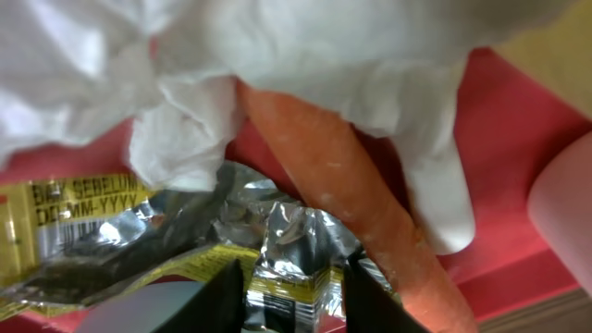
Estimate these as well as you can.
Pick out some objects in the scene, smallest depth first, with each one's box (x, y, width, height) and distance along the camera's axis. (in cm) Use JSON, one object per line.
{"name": "orange carrot", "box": [239, 85, 238, 248], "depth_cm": 7.1}
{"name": "silver foil wrapper", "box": [0, 162, 362, 170], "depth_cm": 8.4}
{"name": "red tray", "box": [0, 49, 592, 283], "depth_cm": 9.7}

